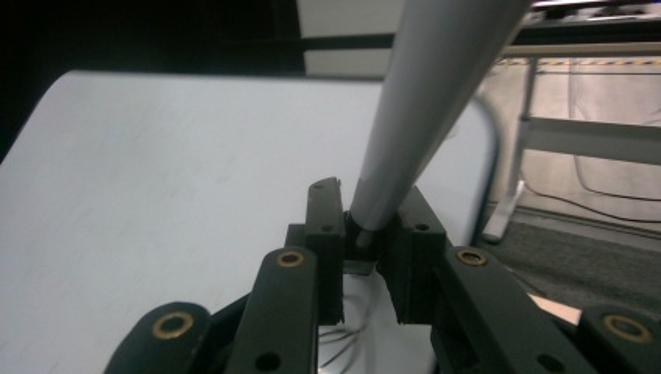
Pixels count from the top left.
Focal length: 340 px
I want to know how far point 120,281 is from point 544,183. Answer in centimeters.

173.6

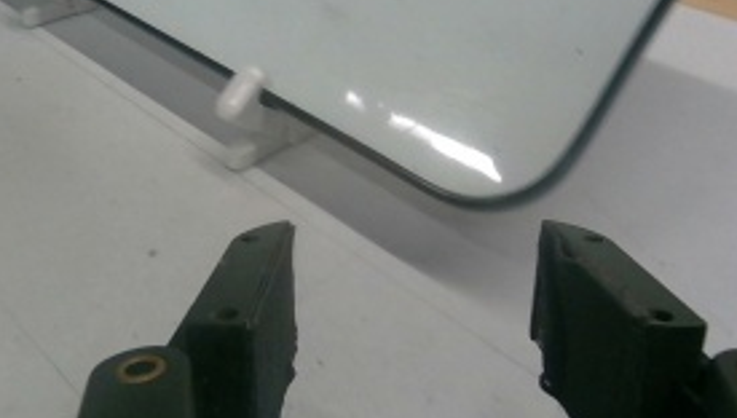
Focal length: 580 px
I want to know how far point 553,148 is from point 446,167. Answer in centimeters.

3.2

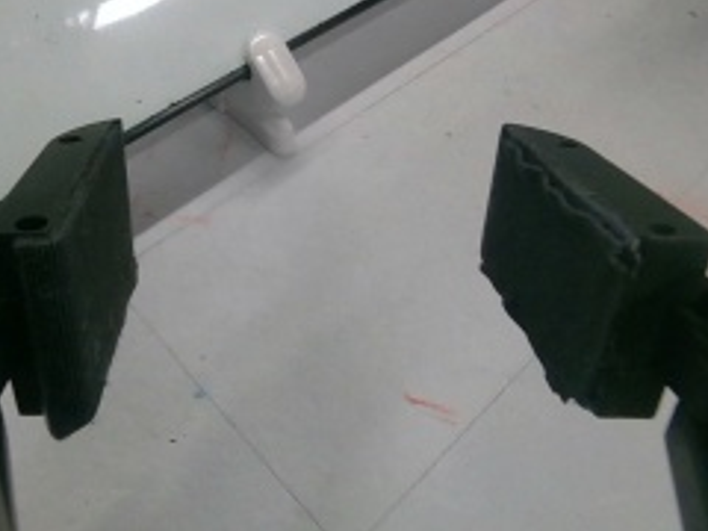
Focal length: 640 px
I want to know how far point 30,331 is from point 146,414. Answer in centimeters.

8.1

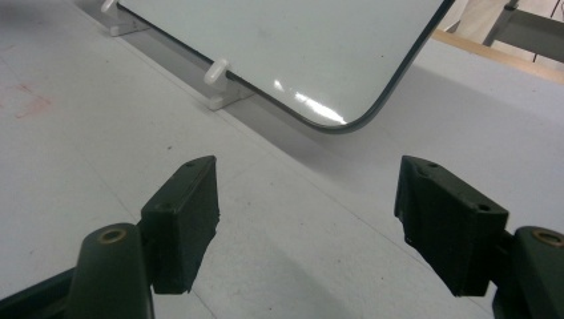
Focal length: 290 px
I want to know how far point 369,200 is from point 301,302. Answer in centimeters.

7.7

